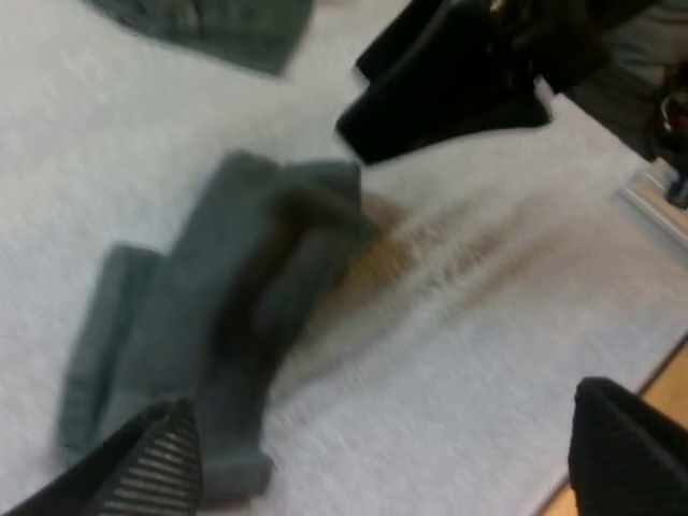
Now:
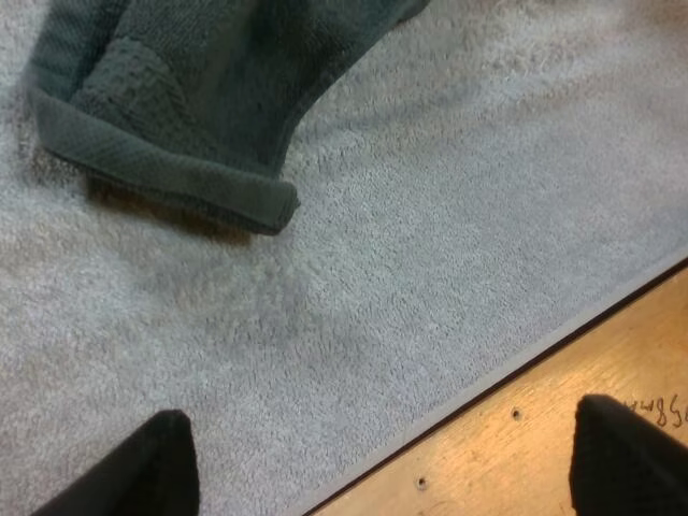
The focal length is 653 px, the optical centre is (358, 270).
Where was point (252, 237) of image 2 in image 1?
[249, 496]
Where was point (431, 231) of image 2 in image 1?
[402, 441]
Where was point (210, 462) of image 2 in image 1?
out of view
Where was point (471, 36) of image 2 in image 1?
[390, 276]
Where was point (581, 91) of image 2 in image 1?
[496, 282]
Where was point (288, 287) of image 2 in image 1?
out of view
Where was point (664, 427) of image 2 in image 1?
out of view
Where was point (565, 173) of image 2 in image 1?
[505, 352]
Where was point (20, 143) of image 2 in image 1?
hidden
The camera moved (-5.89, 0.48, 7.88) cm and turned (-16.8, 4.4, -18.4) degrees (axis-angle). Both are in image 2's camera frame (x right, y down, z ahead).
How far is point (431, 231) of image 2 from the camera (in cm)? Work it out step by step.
Same point in image 1: (402, 441)
Lens distortion: small
With the camera's turn undone = (402, 441) rotated by (16.8, -4.4, 18.4) degrees = (327, 246)
Disparity in x = 327 - 431 = -104 px
Pixels from centre = 327 - 358 = -31 px
Depth = (focal length * move right - pixels from centre * move ahead) / disparity = (653 * (-5.89) - (-31) * 7.88) / (-104) = (-3846.17 - (-244.28)) / (-104) = -3601.89 / (-104) = 34.6 cm
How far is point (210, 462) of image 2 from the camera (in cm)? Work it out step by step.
Same point in image 1: out of view, so can't triangulate
Depth: about 27.2 cm
